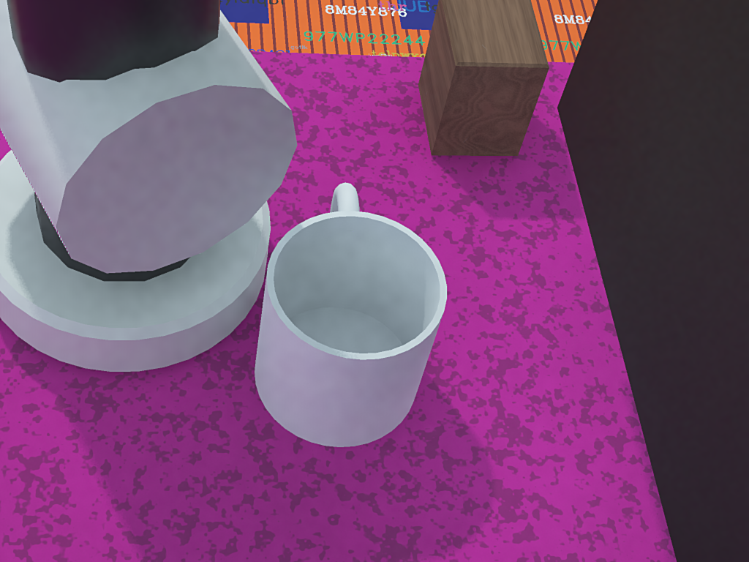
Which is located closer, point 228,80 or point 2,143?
point 228,80

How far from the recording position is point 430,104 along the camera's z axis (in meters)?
0.690

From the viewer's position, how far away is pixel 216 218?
20.97 inches

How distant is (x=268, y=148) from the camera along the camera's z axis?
0.514m

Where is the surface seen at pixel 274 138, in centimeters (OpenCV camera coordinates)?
(-4.1, -5.8, 51.1)

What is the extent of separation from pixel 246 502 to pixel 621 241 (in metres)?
0.202

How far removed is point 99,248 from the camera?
50.4cm

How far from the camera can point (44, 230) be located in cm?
56.7

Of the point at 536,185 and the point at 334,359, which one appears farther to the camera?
the point at 536,185

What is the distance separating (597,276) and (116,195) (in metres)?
0.281

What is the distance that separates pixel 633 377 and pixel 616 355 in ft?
0.503

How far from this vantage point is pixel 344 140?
689 millimetres

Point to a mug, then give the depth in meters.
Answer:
[347, 308], 0.618 meters

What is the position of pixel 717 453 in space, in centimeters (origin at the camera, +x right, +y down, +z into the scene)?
(11.3, 5.7, 40.9)

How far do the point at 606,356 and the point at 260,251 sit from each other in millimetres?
183

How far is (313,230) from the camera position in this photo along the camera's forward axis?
55.9cm

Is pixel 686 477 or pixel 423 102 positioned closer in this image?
pixel 686 477

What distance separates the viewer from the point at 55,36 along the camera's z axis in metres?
0.451
